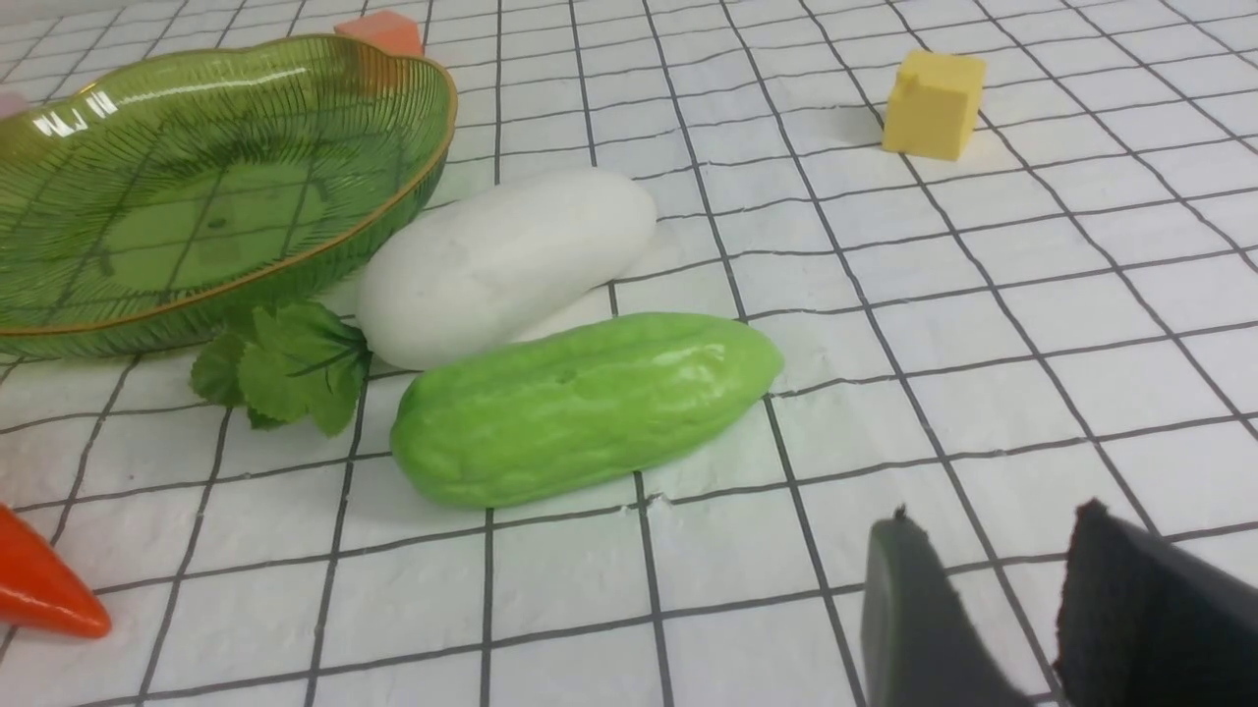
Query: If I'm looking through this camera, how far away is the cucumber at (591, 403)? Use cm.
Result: ~26.1 cm
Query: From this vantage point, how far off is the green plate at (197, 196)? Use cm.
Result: ~44.8 cm
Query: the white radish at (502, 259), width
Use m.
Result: ~0.054 m
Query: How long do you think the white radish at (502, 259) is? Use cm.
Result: ~12.6 cm
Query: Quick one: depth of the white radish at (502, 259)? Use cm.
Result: ~31.7 cm
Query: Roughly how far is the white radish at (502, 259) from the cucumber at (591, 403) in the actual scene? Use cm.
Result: ~8.2 cm
